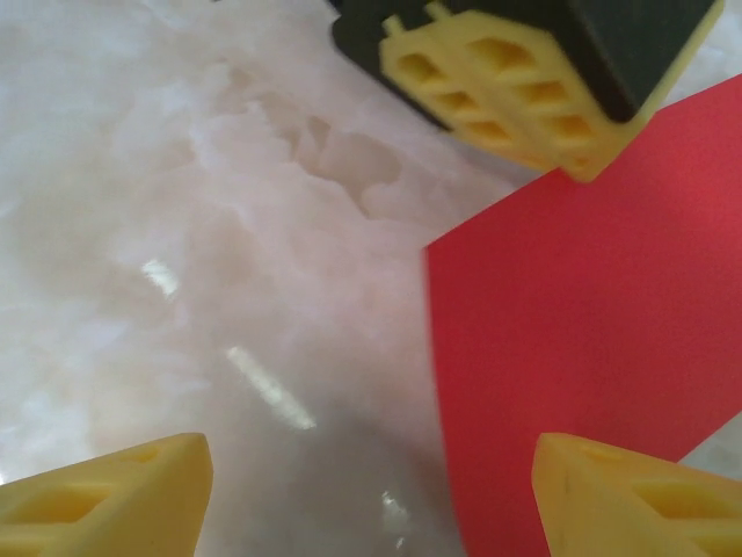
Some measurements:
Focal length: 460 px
**gap between jaw tips and the red paper sheet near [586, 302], in meters?**
0.09

